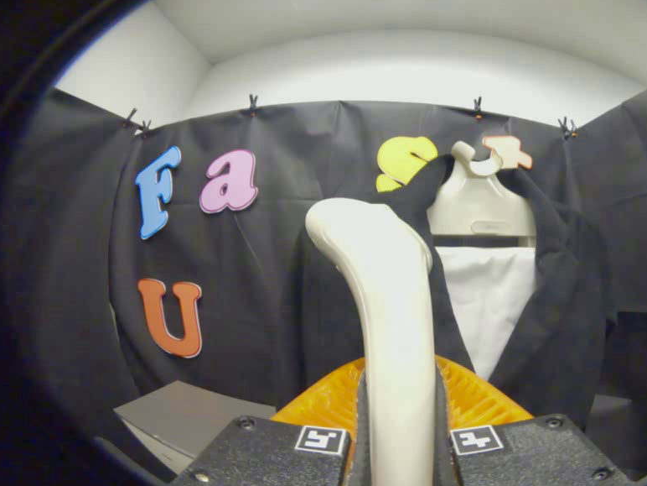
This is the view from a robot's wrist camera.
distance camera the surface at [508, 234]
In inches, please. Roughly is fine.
~10 in

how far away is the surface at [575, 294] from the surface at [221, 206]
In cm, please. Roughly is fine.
~86 cm

